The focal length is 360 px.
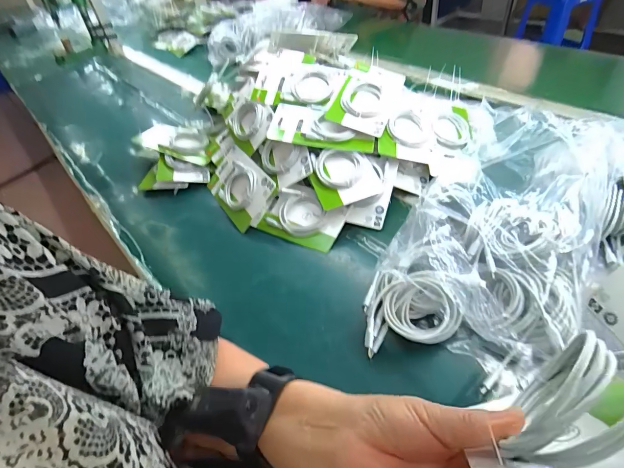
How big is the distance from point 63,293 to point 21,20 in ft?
8.604

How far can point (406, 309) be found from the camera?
0.437 metres

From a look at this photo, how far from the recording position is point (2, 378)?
0.168 meters

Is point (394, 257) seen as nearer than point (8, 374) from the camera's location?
No

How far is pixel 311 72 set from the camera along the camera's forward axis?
703mm

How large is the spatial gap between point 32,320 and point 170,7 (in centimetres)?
226.9

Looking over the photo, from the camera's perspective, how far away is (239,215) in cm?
63.4

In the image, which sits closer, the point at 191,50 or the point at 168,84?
the point at 168,84

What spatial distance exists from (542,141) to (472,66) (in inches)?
50.99

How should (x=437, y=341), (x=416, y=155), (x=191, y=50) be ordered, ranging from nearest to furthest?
(x=437, y=341) → (x=416, y=155) → (x=191, y=50)

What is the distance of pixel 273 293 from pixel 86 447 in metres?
0.342

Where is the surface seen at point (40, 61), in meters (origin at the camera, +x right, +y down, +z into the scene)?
(-1.120, -0.712, 1.500)

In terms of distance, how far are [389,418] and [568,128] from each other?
1.531ft

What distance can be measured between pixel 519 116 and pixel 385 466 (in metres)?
0.494

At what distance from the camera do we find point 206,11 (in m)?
1.562

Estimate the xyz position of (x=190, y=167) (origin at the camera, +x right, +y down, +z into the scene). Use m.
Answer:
(-0.247, -0.135, 0.739)

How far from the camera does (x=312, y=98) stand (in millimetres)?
688

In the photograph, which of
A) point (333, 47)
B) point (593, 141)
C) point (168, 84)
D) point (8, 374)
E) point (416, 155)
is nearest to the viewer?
point (8, 374)

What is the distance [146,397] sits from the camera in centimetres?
27.6

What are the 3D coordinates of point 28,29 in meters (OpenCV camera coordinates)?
(-1.600, -1.152, 2.050)

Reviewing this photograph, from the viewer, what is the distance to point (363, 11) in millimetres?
1575

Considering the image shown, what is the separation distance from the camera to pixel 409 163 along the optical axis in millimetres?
628

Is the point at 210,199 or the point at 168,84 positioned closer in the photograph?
the point at 210,199
